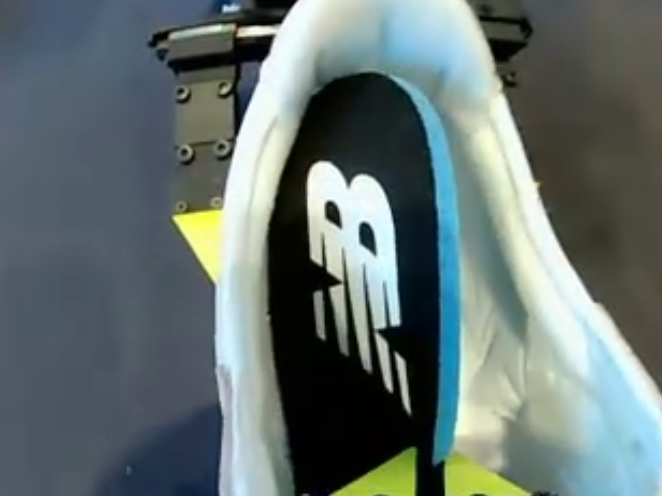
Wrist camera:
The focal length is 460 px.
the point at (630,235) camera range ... 19.6cm.
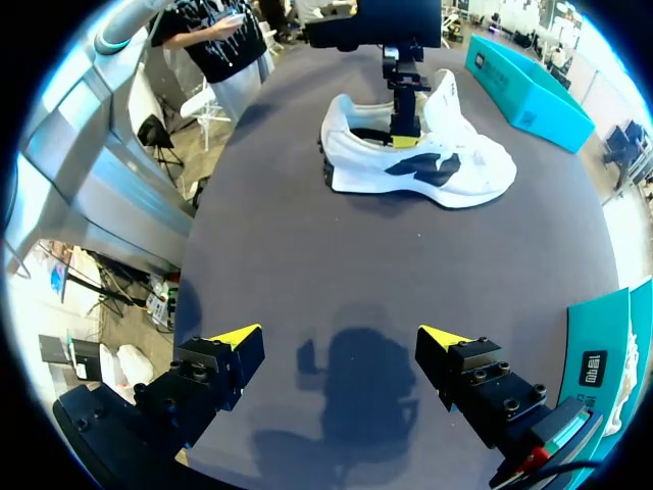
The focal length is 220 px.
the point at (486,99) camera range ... 35.5cm.
